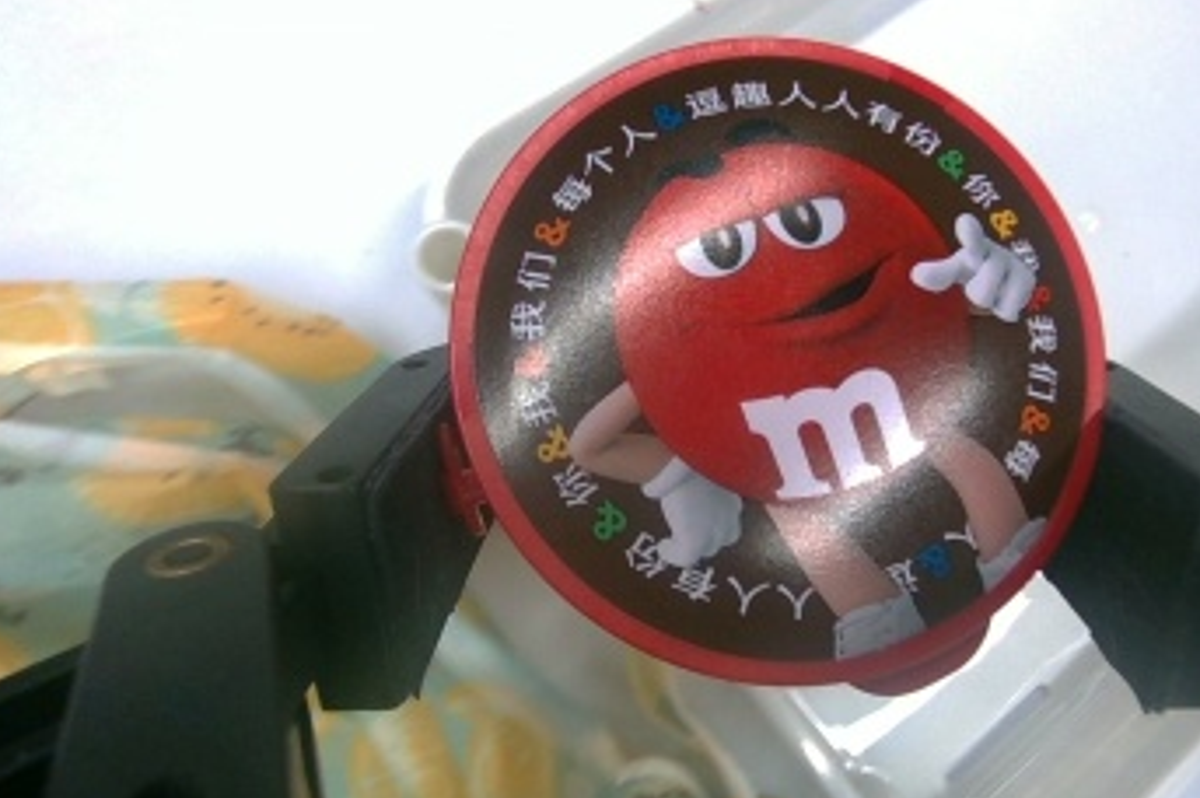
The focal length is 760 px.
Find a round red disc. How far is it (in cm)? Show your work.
Position in the image: (774, 369)
Edge pixels: (454, 297), (1096, 425)
Size in the image = sqrt((1096 - 454)**2 + (425 - 297)**2) = 655 px
Real size ~ 6.1 cm
Depth = focal length * real size / size in the image = 760 * 6.1 / 655 = 7.1 cm
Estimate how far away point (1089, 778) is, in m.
0.196
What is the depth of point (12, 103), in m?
0.200
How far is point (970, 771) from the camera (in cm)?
18.9
